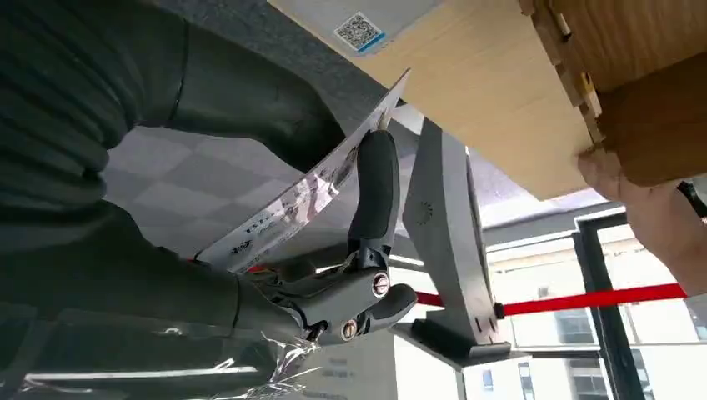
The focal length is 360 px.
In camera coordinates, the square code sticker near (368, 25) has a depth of 21.7 cm.
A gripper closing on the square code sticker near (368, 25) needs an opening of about 2.3 cm.
